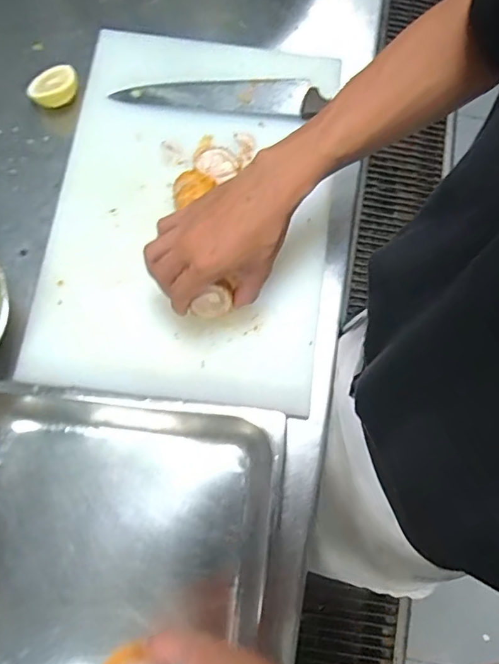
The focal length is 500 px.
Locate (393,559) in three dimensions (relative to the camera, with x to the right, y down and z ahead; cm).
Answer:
(13.4, 21.0, 45.0)

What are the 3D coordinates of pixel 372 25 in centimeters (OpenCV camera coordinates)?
(16.8, -41.6, 69.6)

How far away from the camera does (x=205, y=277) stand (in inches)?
17.23

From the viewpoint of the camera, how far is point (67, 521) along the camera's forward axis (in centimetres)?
51.0

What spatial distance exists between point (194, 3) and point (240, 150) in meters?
0.262

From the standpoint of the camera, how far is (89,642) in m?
0.480

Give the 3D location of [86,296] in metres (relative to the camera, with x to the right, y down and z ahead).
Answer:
(-0.183, -0.039, 0.580)

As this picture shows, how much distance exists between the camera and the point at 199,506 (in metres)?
0.504

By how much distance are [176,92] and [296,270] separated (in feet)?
0.902

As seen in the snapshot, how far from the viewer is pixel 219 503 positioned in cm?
50.1

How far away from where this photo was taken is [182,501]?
1.661 feet

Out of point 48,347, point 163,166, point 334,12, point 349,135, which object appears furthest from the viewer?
point 334,12

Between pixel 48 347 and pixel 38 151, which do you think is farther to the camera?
pixel 38 151

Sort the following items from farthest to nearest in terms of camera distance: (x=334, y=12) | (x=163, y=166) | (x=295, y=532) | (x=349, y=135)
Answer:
(x=334, y=12) → (x=163, y=166) → (x=295, y=532) → (x=349, y=135)

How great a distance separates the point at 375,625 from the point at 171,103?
4.391 feet

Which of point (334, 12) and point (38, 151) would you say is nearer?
point (38, 151)

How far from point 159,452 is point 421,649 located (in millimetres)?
1155

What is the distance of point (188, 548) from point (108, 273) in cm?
31.5

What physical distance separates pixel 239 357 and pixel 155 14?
0.493 m

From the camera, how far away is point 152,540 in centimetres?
50.1

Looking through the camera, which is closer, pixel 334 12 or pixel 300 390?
pixel 300 390

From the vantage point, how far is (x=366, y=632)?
1303 millimetres

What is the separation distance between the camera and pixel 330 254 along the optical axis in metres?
0.586
